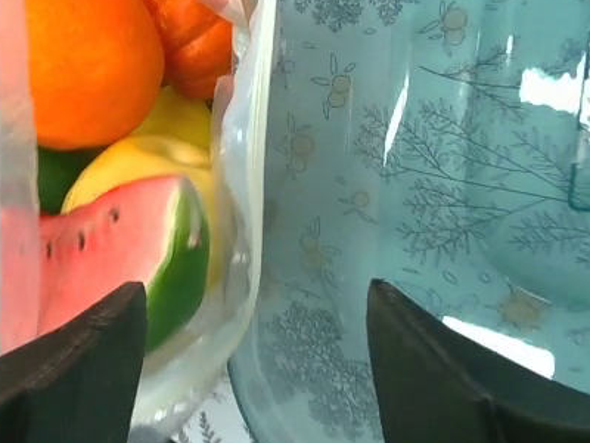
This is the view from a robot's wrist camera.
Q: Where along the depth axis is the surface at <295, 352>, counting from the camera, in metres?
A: 0.314
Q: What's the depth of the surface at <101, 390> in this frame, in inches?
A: 4.2
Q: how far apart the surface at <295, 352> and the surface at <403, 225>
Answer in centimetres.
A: 9.1
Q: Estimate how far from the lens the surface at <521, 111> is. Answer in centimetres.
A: 25.7
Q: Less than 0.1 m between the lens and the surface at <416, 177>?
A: Nope
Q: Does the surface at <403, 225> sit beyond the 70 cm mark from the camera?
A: Nope
